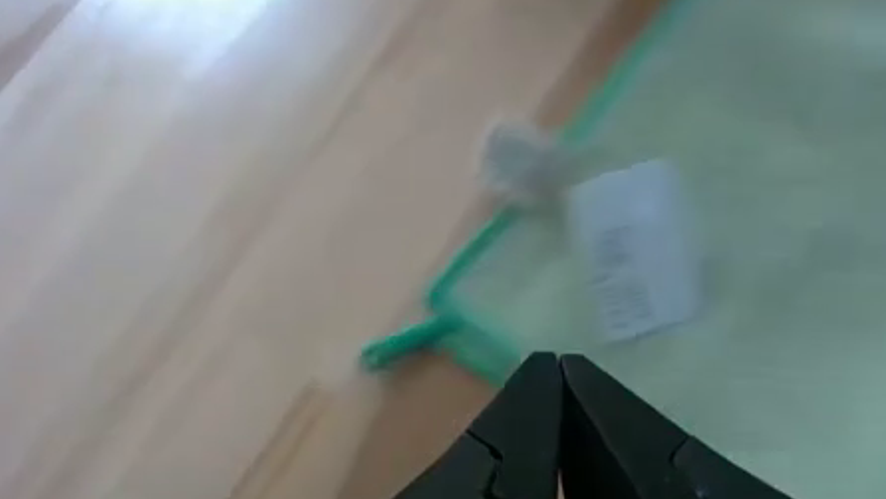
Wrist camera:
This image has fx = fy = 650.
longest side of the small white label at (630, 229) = 5.6 centimetres
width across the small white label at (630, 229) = 3.6 centimetres
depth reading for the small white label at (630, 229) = 22.0 centimetres
